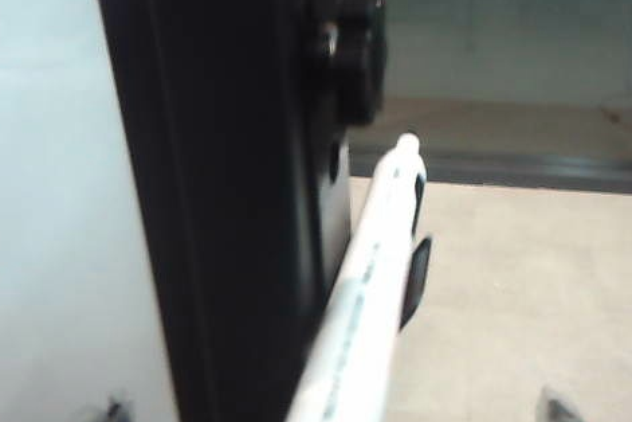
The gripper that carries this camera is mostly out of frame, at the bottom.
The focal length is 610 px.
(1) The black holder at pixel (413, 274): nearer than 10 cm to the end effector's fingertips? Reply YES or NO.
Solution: YES
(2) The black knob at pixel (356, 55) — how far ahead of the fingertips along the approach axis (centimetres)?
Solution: about 3.2 cm
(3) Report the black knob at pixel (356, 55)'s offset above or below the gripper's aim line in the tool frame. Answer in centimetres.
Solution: 4.6 cm up
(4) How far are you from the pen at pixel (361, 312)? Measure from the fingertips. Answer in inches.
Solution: about 0.9 in
